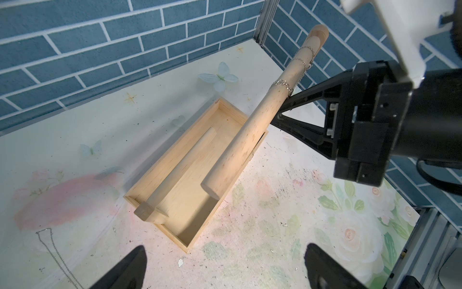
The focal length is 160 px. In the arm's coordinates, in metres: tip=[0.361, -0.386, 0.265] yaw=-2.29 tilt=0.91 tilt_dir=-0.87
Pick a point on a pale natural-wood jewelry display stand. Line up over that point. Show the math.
Pale natural-wood jewelry display stand: at (240, 142)
Going straight down, the gripper lands at: (201, 237)
Error right in the image ≈ 0.013 m
Error up in the image ≈ 0.067 m
Image right, in the arm's axes = (cos(yaw), sin(yaw)) = (cos(-2.29), sin(-2.29)) = (-0.659, -0.752)
Image up, in the arm's axes = (-sin(yaw), cos(yaw)) = (0.752, -0.659)
Move = error right * image right + error up * image up = 0.013 * (-0.659, -0.752) + 0.067 * (0.752, -0.659) = (0.042, -0.054) m
New position = tip + move = (0.361, -0.386) + (0.042, -0.054) = (0.403, -0.440) m
Length of the move = sqrt(0.042^2 + (-0.054)^2) = 0.068 m
Lined up already (within 0.02 m)? 0.068 >= 0.02, so no
